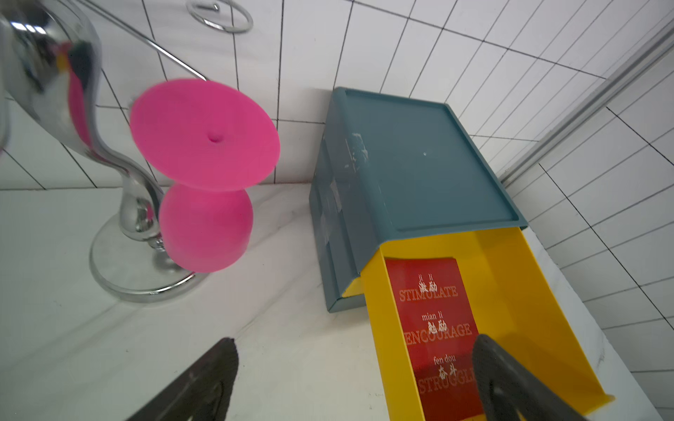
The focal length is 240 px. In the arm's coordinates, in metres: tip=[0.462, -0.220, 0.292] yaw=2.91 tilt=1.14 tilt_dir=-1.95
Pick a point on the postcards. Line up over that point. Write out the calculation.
Postcards: pixel (434, 320)
Where the gripper would land: (281, 383)
Gap right in the image ≈ 0.130 m
Gap up in the image ≈ 0.044 m
Image right, in the arm's axes = (cos(yaw), sin(yaw)) = (cos(2.91), sin(2.91)) = (-0.973, 0.230)
Image up, in the arm's axes = (-sin(yaw), cos(yaw)) = (-0.230, -0.973)
Move = gap right × image right + gap up × image up = 0.130 × (-0.973, 0.230) + 0.044 × (-0.230, -0.973) = (-0.137, -0.013) m
Goal = tip + move = (0.462, -0.220) + (-0.137, -0.013) = (0.325, -0.233) m
Length of the move = √((-0.137)² + (-0.013)²) = 0.138 m
Lined up before the move (within 0.02 m)? 0.138 ≥ 0.02, so no
